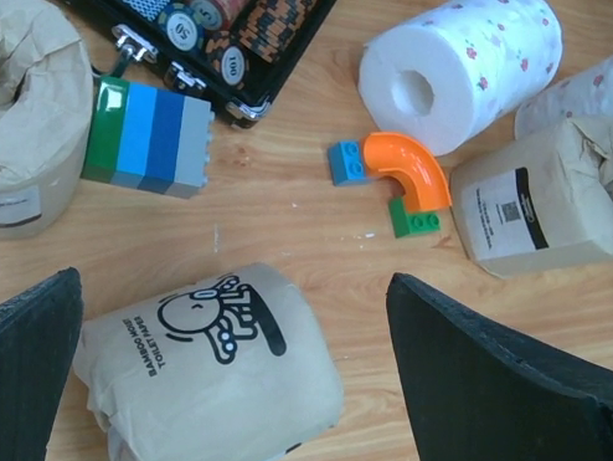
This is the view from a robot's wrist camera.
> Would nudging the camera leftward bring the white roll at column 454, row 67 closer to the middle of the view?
no
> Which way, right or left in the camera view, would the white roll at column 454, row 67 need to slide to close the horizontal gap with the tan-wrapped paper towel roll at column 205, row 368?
left
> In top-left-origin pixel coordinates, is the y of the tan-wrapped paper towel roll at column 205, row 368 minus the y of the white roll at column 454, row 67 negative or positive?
positive
